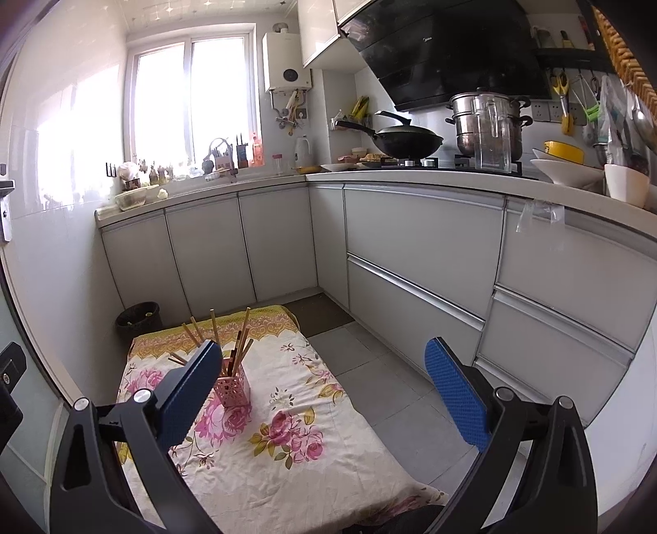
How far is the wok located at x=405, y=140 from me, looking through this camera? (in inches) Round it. 35 in from the camera.
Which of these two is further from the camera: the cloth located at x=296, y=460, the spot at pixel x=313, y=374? The spot at pixel x=313, y=374, I'd say.
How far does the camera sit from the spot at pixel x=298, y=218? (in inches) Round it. Approximately 56 in.
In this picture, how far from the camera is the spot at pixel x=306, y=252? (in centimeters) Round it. Maybe 150 cm.
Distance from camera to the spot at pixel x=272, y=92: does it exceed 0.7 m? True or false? True.
